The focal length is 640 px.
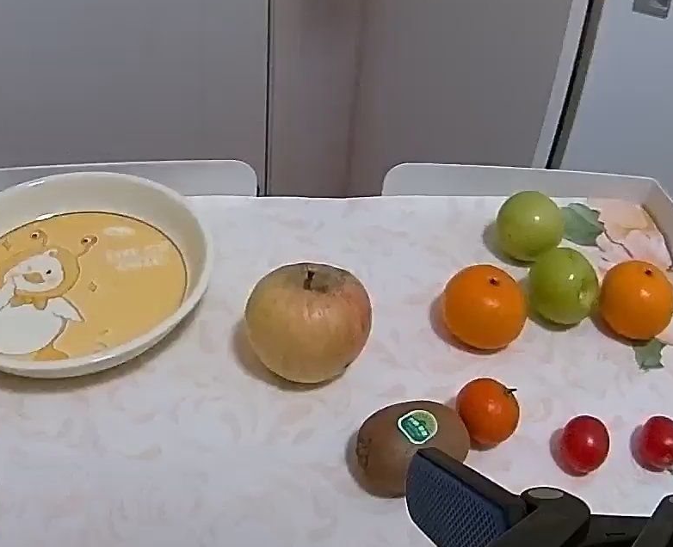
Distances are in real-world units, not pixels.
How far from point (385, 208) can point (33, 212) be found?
0.926 feet

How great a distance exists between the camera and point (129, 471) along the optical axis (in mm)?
320

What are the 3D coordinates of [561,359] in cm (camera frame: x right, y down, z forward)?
(15.9, 5.7, 42.7)

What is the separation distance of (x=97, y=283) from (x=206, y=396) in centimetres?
12.1

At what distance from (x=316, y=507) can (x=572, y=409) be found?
18.3cm

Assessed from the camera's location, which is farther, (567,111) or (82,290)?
(567,111)

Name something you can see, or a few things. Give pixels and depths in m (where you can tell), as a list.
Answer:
- table (123, 489): 0.312 m
- kiwi (398, 446)
- cream plate (183, 266)
- small tangerine (489, 412): 0.349 m
- large yellowish apple (308, 322): 0.347 m

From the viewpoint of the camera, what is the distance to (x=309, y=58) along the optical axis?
1.347m

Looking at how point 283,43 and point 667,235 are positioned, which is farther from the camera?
point 283,43

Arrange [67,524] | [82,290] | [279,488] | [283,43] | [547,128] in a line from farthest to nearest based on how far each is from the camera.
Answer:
[283,43] → [547,128] → [82,290] → [279,488] → [67,524]

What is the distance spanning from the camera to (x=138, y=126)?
1.388 meters

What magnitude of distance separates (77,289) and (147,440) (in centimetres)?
13.3

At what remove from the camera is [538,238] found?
1.561 ft

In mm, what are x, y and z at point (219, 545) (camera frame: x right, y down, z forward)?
(-55, 136, 297)

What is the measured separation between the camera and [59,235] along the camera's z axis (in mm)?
450

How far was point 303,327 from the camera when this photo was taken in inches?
13.64

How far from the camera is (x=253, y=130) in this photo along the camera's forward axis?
144.4 cm

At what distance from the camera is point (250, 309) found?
362mm
